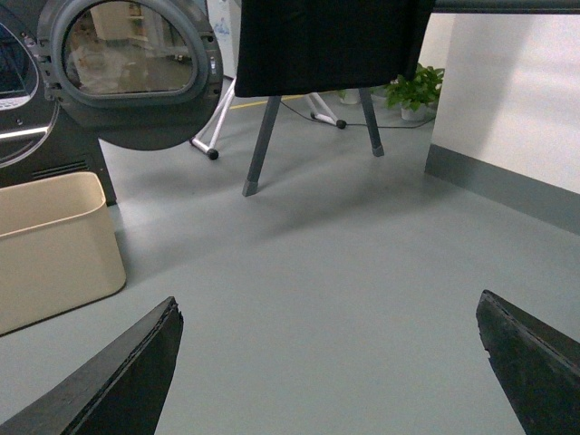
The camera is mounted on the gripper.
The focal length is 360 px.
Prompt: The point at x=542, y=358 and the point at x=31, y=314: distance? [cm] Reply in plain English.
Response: The 3D distance between the point at x=542, y=358 and the point at x=31, y=314 comes to 93.0 cm.

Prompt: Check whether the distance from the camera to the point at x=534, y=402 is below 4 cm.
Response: Nope

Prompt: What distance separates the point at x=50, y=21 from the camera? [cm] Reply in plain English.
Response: The distance from the camera to the point at x=50, y=21 is 76.6 cm.

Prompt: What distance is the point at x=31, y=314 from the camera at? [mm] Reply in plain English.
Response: The distance from the camera to the point at x=31, y=314 is 761 mm.

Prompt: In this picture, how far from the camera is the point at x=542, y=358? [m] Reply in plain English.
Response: The point at x=542, y=358 has a depth from the camera of 0.075 m.

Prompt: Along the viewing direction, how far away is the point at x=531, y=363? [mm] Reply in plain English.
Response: The point at x=531, y=363 appears at a camera distance of 79 mm.

